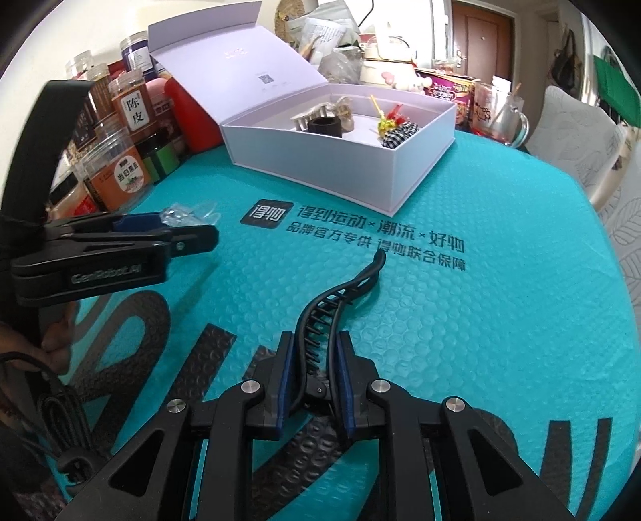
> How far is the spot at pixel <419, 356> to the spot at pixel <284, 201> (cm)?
17.0 cm.
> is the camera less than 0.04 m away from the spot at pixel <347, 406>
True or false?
False.
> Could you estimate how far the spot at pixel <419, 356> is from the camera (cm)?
11.8 cm.
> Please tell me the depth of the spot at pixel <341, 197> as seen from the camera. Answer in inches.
8.4 in.
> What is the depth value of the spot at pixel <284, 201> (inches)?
8.6 in.
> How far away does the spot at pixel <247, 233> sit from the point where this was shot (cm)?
19.5 cm.
